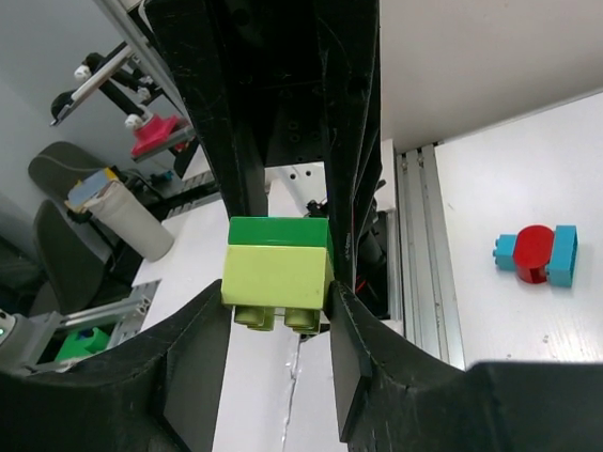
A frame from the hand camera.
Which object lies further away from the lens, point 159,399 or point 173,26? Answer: point 173,26
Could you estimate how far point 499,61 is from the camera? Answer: about 26.6 inches
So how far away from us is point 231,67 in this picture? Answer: about 6.5 inches
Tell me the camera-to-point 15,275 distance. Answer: about 104.8 inches
